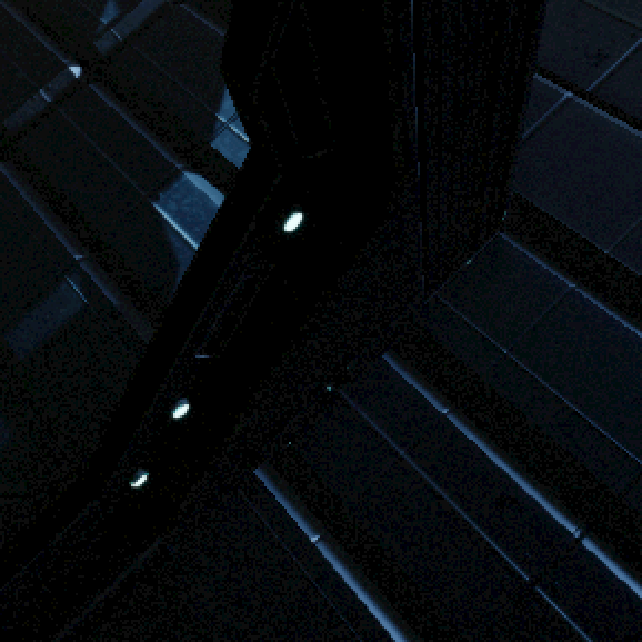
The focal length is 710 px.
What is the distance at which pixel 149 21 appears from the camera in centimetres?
526

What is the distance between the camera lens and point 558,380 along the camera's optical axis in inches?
154

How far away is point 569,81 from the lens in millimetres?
4700

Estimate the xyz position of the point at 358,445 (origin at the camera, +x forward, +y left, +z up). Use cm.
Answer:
(393, -14, -61)

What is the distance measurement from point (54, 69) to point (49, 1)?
78 centimetres

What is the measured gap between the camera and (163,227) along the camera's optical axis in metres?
4.48

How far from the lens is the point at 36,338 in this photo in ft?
14.3

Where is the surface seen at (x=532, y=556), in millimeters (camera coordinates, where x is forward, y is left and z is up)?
(3693, -892, -1028)

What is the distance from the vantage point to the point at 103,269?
15.1 feet

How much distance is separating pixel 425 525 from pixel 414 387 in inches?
26.2

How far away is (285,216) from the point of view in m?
2.62

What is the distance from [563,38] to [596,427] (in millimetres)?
2531

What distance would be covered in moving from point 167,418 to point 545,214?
2.40 metres

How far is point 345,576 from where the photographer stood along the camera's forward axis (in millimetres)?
3754

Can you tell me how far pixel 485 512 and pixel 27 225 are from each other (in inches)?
129

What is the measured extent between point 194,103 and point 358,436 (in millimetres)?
2503

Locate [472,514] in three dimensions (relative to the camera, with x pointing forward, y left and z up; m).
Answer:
(3.77, -0.66, -0.88)

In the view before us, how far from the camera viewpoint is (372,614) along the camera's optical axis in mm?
3682
